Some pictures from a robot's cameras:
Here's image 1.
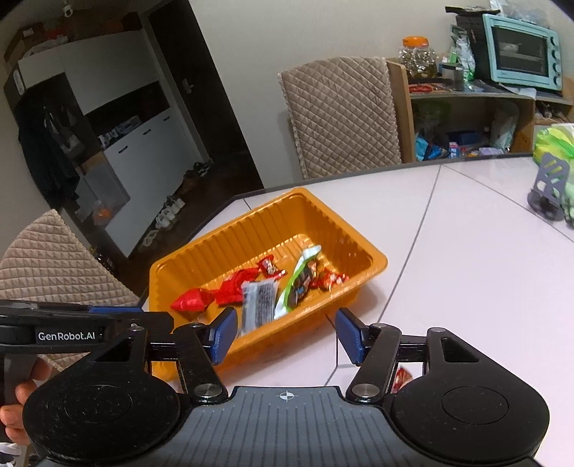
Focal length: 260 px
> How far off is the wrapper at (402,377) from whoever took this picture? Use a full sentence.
Seen from the camera, the wrapper at (402,377) lies at a depth of 8.7 inches.
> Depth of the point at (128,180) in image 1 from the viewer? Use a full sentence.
From where the picture was taken, the point at (128,180) in image 1 is about 78.7 inches away.
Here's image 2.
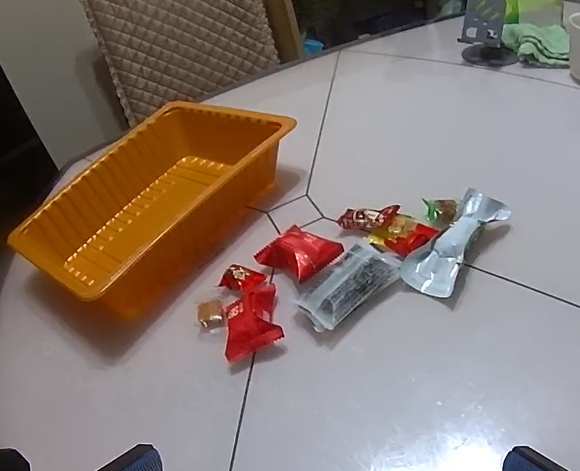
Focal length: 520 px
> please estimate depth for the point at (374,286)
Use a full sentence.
Relative to the camera, the point at (374,286) sits at a depth of 16.1 inches.
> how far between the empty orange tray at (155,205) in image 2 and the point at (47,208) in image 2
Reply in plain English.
Straight-line distance, the empty orange tray at (155,205) in image 2 to the point at (47,208) in image 2: 5.0 inches.
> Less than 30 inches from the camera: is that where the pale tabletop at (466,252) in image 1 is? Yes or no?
Yes.
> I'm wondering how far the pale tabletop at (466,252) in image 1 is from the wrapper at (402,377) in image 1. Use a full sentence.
The estimated distance from the pale tabletop at (466,252) in image 1 to the wrapper at (402,377) in image 1 is 7.9 inches.
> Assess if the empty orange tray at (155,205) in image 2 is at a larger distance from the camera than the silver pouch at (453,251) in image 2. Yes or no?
Yes.
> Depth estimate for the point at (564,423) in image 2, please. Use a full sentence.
The camera depth at the point at (564,423) in image 2 is 11.7 inches.
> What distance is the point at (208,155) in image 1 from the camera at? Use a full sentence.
The point at (208,155) in image 1 is at a depth of 121.7 inches.
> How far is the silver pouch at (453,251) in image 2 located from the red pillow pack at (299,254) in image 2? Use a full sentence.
The real-world distance between the silver pouch at (453,251) in image 2 and the red pillow pack at (299,254) in image 2 is approximately 5.0 inches.
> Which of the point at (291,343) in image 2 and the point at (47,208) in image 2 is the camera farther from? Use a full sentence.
Between the point at (291,343) in image 2 and the point at (47,208) in image 2, the one lying at greater depth is the point at (47,208) in image 2.
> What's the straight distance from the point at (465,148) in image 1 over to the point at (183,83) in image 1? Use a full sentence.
Measured point to point, the point at (465,148) in image 1 and the point at (183,83) in image 1 are 113.8 inches apart.
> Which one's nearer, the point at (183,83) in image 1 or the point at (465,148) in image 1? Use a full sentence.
The nearer to the camera, of the point at (183,83) in image 1 and the point at (465,148) in image 1, is the point at (465,148) in image 1.
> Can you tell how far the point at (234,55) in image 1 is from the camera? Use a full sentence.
The point at (234,55) in image 1 sits 40.2 inches from the camera.
